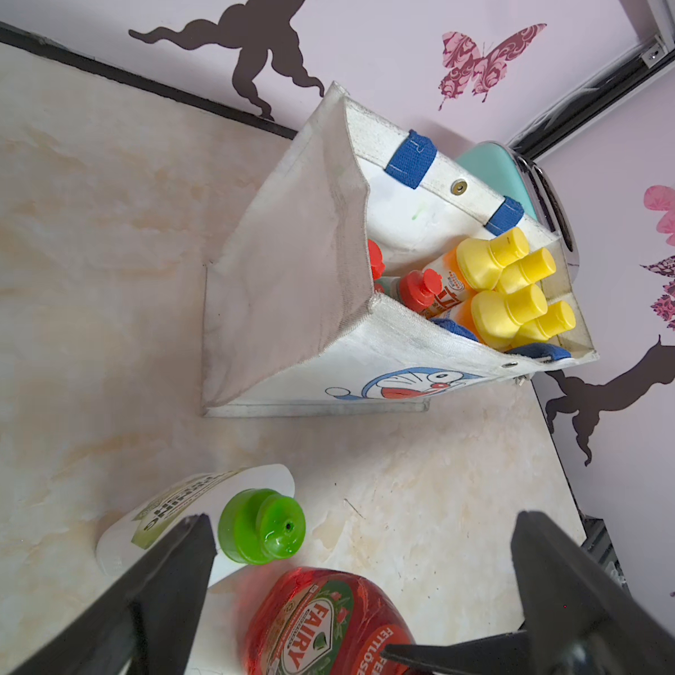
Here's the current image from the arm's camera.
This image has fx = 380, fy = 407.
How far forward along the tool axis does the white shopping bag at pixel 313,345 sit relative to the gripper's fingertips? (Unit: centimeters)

Roughly 14.4 centimeters.

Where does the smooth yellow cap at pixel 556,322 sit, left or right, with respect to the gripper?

Confirmed: right.

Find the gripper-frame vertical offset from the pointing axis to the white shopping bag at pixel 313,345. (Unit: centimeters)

The up/down move of the end effector in its own frame that lines it up with the white shopping bag at pixel 313,345 is 3.1 centimeters down.

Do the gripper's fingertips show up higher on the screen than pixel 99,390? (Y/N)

N.

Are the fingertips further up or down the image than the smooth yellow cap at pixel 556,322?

In the image, the fingertips appear further down.

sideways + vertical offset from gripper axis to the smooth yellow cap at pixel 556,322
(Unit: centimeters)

To line the gripper up with the smooth yellow cap at pixel 556,322 in its own frame, it should move 18.9 centimeters right and 7.4 centimeters down.

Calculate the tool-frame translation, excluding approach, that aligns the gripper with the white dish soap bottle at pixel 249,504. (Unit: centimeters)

Move the gripper 5.0 centimeters left and 5.9 centimeters down.

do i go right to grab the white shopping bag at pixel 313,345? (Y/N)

N

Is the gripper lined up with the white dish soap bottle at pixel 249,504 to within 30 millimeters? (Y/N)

N

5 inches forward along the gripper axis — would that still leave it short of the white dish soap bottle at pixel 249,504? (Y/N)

N

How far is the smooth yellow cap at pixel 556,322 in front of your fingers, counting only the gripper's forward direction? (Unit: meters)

0.261 meters in the pointing direction.

